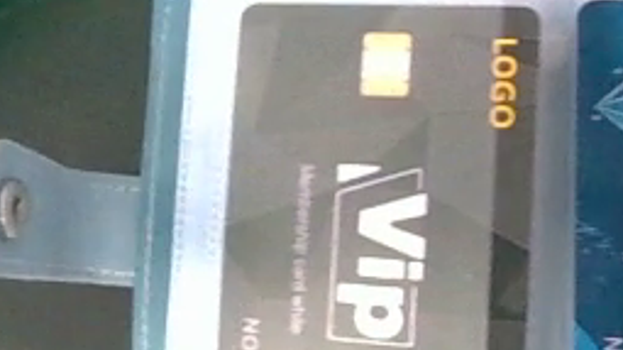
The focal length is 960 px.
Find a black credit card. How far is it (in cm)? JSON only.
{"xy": [375, 294], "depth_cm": 16.1}
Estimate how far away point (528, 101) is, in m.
0.16
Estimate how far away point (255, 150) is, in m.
0.17
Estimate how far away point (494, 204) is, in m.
0.16
